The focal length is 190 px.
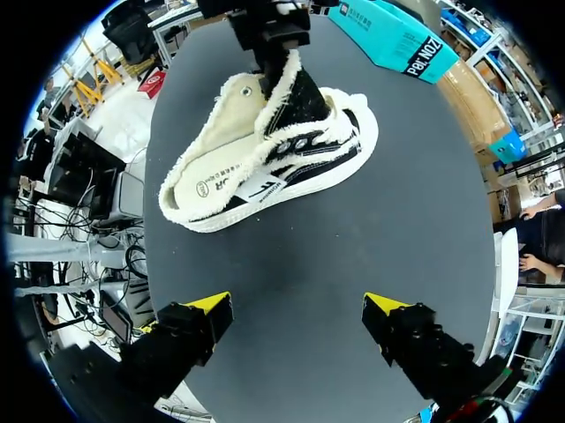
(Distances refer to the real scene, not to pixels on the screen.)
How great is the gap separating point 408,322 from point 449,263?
0.268 metres

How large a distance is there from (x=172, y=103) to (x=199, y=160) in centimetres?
19.0

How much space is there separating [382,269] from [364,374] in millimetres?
163

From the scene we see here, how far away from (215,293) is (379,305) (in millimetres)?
171

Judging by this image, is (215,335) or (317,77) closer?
(215,335)

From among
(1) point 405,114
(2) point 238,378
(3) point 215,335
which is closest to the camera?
(3) point 215,335

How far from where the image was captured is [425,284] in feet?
0.710

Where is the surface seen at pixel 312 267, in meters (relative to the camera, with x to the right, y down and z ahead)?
(0.019, 0.047, 0.202)

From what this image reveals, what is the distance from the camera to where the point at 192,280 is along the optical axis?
7.26 inches

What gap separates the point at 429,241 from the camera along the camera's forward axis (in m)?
0.225

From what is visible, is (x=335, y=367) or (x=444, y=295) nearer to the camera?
(x=335, y=367)

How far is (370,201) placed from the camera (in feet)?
0.720

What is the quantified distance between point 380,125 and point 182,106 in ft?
1.034

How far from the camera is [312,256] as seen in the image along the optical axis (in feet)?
0.667

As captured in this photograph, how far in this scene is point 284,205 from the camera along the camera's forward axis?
0.677 feet

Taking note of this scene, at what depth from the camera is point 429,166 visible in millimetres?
243

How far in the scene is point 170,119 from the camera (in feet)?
0.668

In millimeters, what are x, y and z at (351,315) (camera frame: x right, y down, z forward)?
(70, 111, 200)

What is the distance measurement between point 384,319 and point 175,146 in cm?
28.9

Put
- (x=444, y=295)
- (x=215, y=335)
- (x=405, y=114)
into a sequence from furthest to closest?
(x=405, y=114), (x=444, y=295), (x=215, y=335)

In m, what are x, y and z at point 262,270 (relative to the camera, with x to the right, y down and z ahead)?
(-0.035, 0.049, 0.196)

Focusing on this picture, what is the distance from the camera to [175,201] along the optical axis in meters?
0.148

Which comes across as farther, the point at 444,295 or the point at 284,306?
the point at 444,295
